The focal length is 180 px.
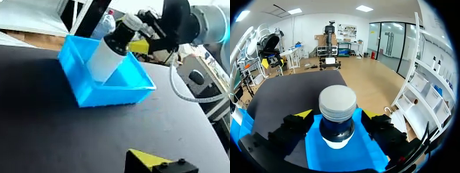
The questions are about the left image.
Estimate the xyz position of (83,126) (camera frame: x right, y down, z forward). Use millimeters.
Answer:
(-62, 82, 365)

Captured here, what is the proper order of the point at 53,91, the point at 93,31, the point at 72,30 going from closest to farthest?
the point at 53,91 → the point at 72,30 → the point at 93,31

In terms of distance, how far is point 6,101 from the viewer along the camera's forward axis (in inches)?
11.34

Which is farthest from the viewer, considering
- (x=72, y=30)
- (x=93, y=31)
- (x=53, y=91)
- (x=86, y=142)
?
(x=93, y=31)

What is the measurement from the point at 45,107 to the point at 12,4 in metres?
1.705

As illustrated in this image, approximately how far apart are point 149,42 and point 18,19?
59.10 inches

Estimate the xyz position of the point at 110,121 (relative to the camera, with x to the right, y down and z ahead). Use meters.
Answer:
(-0.008, 0.080, 0.424)

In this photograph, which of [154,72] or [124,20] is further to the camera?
[154,72]

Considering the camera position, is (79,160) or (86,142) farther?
(86,142)

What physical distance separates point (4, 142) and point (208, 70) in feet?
7.360

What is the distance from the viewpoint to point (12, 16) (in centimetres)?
141.2

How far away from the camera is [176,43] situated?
0.388 meters

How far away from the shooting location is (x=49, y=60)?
434mm

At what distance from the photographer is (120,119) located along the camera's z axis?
0.450 metres

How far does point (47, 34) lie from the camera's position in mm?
1764

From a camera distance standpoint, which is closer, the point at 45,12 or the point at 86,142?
the point at 86,142

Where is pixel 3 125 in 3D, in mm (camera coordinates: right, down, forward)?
(-179, 66, 256)

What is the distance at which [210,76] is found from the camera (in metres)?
2.147

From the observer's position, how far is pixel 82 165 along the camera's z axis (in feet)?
1.000

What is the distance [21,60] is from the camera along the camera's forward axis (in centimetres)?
37.7

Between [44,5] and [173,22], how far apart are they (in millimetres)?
1830

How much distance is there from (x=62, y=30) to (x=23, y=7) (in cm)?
49.0

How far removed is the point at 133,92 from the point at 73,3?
167.3cm
